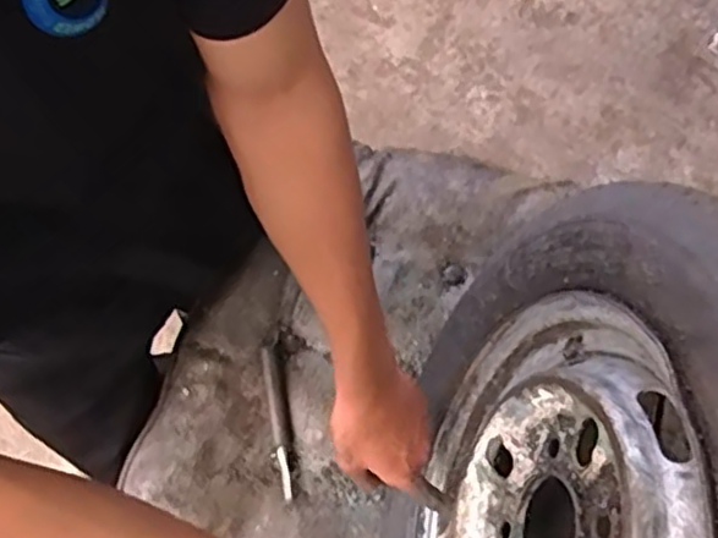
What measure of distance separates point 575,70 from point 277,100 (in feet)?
3.807

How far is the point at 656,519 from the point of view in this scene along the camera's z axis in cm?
44.2

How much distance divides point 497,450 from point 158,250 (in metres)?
0.307

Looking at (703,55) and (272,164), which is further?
(703,55)

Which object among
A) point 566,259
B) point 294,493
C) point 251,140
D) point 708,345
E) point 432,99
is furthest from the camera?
point 432,99

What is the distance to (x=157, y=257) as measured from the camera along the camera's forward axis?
53.3cm

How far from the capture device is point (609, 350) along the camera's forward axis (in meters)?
0.568

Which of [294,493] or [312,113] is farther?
[294,493]

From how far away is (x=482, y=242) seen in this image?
0.822 metres

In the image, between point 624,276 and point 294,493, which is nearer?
point 624,276

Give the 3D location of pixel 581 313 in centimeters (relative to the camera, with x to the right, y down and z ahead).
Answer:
(16.2, 3.3, 55.9)

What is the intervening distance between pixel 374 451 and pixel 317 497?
20.9 cm

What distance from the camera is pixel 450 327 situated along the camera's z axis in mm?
709

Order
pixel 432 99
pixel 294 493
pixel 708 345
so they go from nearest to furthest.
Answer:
pixel 708 345, pixel 294 493, pixel 432 99

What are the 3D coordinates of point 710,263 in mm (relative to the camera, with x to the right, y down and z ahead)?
(197, -3, 430)

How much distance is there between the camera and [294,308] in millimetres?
824

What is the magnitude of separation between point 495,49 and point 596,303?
106.4cm

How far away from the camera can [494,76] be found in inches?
58.44

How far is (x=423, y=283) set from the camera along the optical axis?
0.829m

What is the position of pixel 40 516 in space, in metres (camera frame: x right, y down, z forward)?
(-0.139, 0.108, 0.341)

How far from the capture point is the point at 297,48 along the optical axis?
0.421m

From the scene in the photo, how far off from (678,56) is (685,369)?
1225 mm

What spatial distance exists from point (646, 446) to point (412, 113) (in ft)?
3.516
